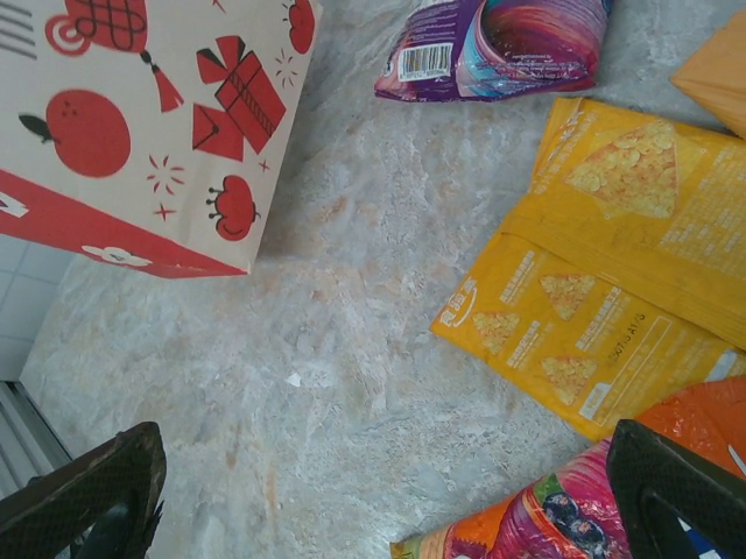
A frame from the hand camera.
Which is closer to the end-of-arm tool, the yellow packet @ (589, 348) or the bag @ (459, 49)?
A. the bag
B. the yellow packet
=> B
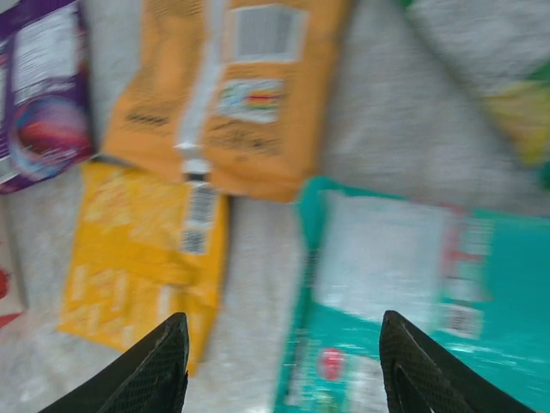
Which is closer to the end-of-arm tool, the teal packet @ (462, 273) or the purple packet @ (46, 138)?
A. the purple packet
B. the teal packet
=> B
